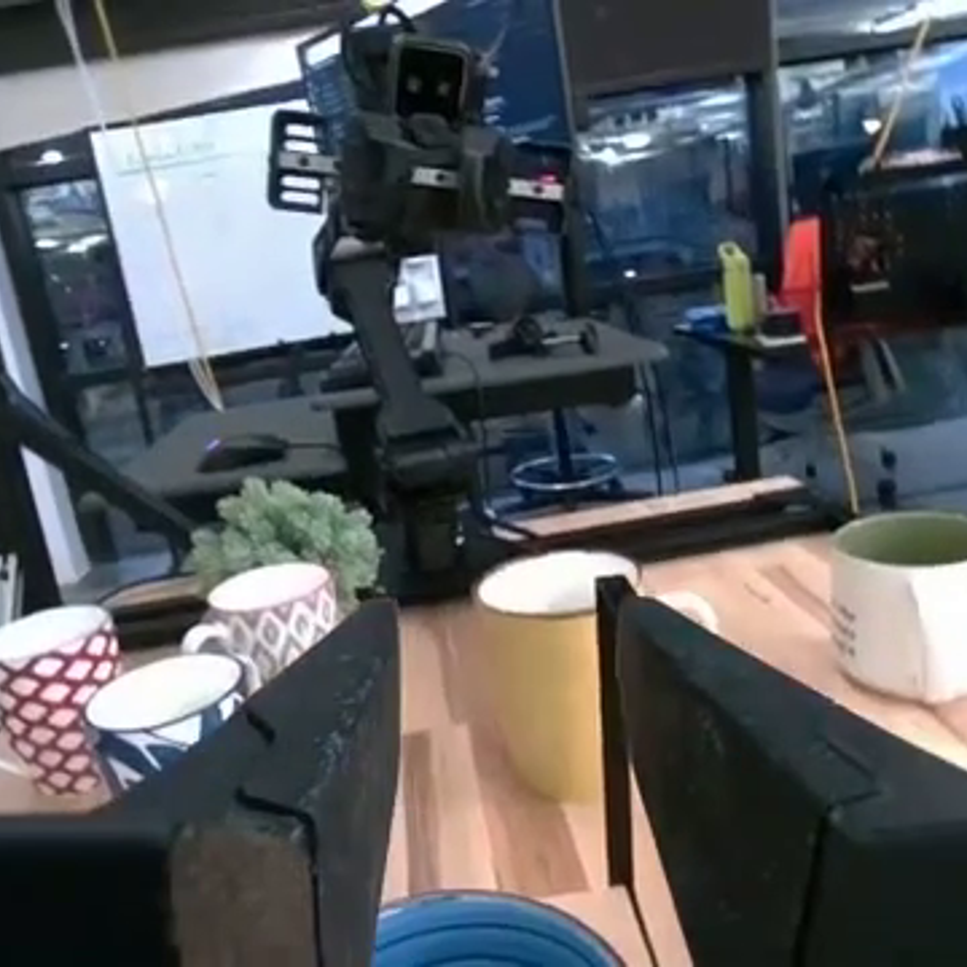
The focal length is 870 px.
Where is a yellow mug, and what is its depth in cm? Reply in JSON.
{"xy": [535, 594], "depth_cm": 49.1}
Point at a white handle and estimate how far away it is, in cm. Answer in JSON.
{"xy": [213, 635], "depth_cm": 55.8}
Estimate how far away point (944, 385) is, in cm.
359.9
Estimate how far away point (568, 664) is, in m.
0.451
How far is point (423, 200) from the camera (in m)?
0.495
